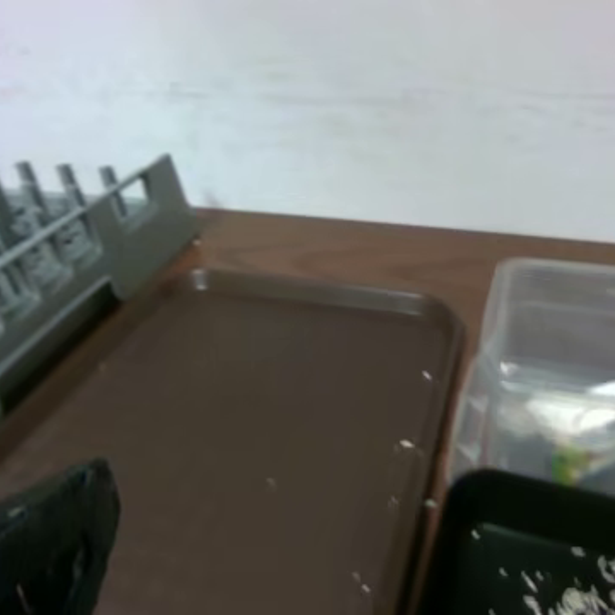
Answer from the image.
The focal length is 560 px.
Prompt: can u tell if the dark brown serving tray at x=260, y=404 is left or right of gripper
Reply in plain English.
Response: In this image, the dark brown serving tray at x=260, y=404 sits on the gripper's left.

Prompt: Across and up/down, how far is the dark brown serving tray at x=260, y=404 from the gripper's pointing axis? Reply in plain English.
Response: To line the gripper up with the dark brown serving tray at x=260, y=404 in its own frame, it should move 9.3 cm left and 16.8 cm down.

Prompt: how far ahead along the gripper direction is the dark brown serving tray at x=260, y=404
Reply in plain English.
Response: The along-axis distance from the fingertips to the dark brown serving tray at x=260, y=404 works out to 27.4 cm.

